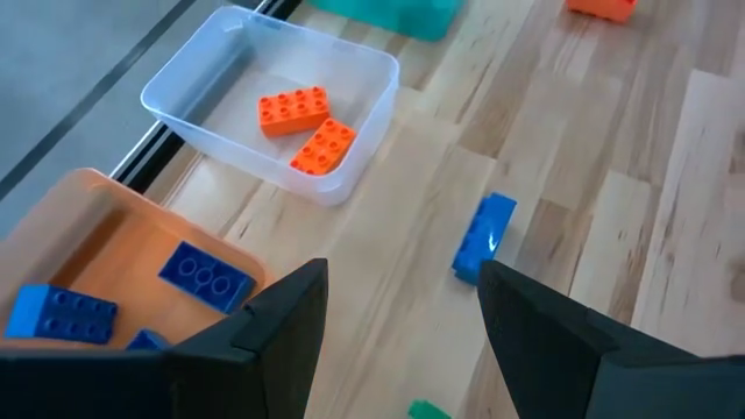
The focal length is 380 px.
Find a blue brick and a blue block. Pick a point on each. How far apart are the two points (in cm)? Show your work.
Blue brick: at (482, 239), depth ≈ 27.1 cm
Blue block: at (55, 313), depth ≈ 24.2 cm
Gap across the image ≈ 28.9 cm
Depth gap = 27.1 - 24.2 = 2.9 cm
Distance = √(gap across the image² + depth gap²) = √(28.9² + 2.9²) = 29.0 cm
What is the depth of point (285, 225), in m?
0.321
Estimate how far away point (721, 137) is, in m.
0.324
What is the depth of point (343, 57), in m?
0.328
